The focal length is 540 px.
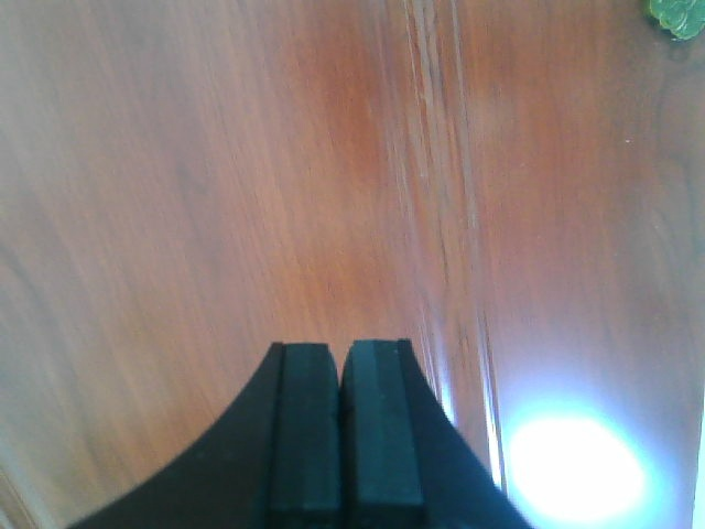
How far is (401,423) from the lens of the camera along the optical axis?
79 millimetres

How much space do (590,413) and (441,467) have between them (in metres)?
0.53

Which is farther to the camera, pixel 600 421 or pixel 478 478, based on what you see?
pixel 600 421

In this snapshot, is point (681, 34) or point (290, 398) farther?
point (681, 34)

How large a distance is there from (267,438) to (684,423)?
64.2 cm

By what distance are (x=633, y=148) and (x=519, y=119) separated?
86 millimetres

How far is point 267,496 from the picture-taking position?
6.4cm

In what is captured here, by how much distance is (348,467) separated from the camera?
0.232 feet

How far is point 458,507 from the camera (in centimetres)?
6.4

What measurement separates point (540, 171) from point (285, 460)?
375mm

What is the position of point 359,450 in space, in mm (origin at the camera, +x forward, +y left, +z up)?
(72, -3, -28)

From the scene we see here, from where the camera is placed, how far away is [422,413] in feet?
0.27

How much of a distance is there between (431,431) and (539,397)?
0.58 metres

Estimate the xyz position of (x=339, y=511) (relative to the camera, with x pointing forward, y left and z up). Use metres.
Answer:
(0.067, 0.000, -0.033)

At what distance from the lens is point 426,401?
3.40 inches

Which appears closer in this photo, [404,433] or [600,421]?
[404,433]

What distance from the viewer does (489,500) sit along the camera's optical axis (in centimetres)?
6.6

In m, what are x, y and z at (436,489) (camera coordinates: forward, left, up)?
(0.066, -0.012, -0.030)

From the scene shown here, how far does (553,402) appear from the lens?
571mm

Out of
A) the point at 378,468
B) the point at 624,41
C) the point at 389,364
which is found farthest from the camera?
the point at 624,41

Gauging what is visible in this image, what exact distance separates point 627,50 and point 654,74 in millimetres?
27

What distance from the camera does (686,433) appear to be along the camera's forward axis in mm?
577

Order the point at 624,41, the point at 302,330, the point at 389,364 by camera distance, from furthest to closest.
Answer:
the point at 302,330 → the point at 624,41 → the point at 389,364
